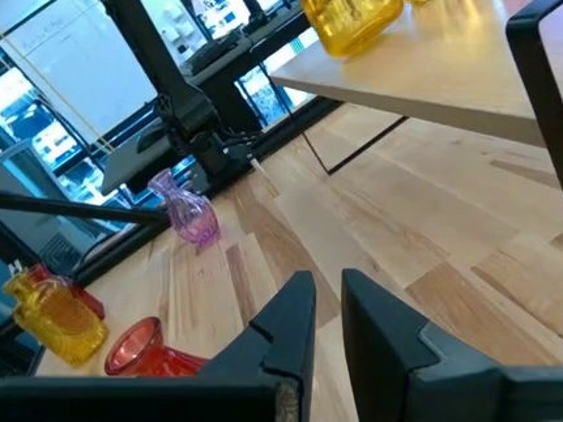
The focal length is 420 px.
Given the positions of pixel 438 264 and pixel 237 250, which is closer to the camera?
pixel 438 264

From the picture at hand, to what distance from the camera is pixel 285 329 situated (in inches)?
2.80

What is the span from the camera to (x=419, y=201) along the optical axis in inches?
15.48

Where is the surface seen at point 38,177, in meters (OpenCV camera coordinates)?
(-1.125, -0.157, 1.968)

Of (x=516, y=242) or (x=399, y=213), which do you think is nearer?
(x=516, y=242)

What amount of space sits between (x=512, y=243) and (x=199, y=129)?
53.4 centimetres

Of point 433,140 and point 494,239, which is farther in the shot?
point 433,140

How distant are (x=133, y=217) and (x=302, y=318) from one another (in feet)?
2.324

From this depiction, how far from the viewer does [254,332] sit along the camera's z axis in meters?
0.071

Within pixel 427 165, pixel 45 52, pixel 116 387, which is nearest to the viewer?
pixel 116 387

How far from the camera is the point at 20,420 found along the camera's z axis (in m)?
0.035

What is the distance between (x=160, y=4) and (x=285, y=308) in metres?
3.431

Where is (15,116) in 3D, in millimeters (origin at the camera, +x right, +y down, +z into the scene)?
(-2077, -733, 3312)

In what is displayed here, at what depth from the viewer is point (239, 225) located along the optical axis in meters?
0.587

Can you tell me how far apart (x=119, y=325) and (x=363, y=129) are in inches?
16.74

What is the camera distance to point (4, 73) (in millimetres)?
3187

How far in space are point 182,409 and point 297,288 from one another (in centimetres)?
5.8

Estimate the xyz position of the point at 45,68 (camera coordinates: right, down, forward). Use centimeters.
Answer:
(-176.3, -106.2, 317.0)

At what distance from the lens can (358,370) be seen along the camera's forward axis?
0.276ft

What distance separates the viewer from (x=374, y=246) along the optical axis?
0.380 m

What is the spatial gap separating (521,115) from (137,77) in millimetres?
3497

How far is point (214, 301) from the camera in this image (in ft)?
1.524

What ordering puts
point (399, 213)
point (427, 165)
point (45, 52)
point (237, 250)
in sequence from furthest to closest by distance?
1. point (45, 52)
2. point (237, 250)
3. point (427, 165)
4. point (399, 213)
